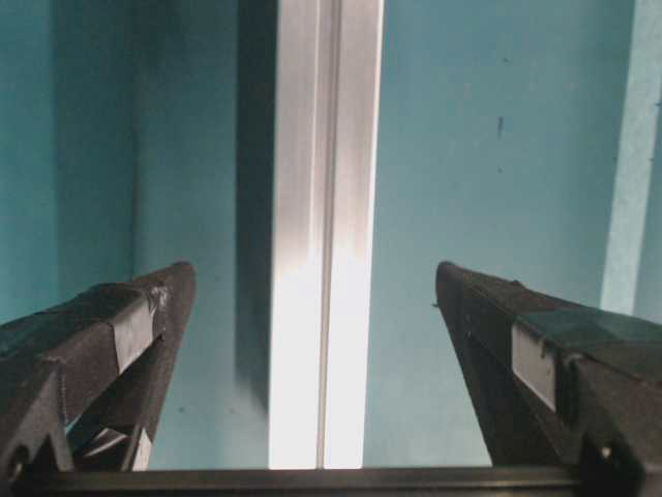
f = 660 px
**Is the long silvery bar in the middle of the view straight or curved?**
Straight

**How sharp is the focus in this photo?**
Soft and slightly blurry

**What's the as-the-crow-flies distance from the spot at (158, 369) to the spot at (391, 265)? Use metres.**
0.120 m.

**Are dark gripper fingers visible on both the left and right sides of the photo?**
Yes, a dark gripper finger is visible on each side.

